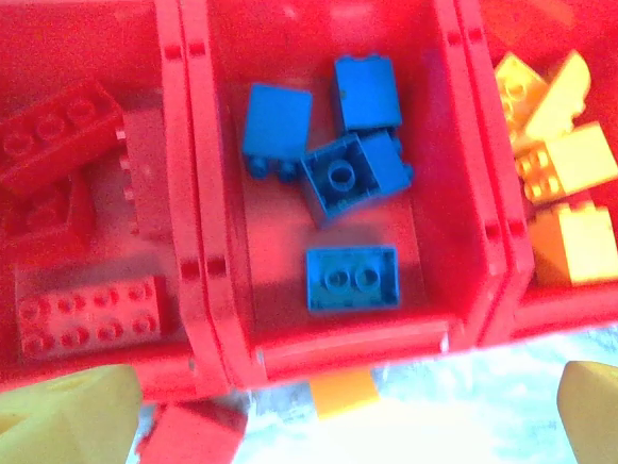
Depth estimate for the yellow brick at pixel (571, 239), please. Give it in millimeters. 226
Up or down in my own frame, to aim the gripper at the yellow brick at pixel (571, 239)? down
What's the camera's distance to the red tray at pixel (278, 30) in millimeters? 200
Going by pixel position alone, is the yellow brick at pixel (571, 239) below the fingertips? nope
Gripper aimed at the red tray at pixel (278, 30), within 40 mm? nope
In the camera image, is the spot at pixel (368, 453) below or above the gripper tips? below
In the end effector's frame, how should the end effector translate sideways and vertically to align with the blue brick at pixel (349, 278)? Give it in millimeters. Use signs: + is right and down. [2, 44]
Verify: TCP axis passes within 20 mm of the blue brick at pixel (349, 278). nope
